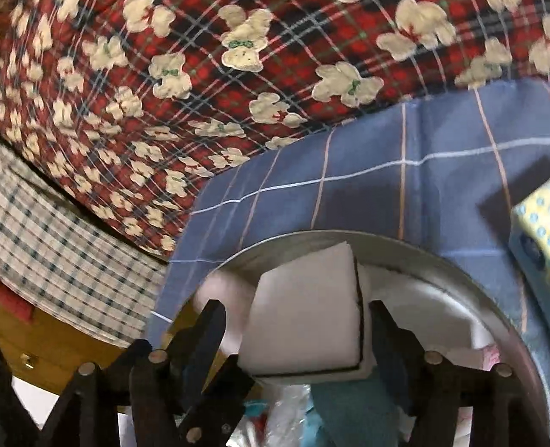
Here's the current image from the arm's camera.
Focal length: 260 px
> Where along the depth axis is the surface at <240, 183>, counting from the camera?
38.9 cm.
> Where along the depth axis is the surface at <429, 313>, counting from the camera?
13.0 cm.
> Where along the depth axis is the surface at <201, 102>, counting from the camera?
29.6 cm.
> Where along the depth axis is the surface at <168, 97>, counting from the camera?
29.1 cm.
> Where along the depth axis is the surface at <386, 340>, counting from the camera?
7.9 cm.
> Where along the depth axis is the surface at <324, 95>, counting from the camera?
25.9 cm.
